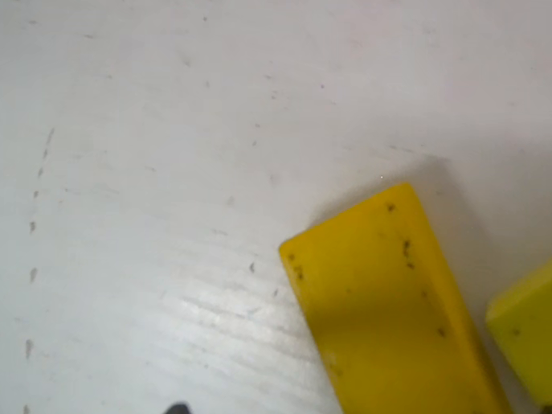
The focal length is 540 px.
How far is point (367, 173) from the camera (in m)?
0.12
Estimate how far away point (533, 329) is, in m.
0.10
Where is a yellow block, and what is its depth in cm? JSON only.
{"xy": [395, 334], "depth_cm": 10.4}
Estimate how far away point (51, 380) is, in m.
0.14
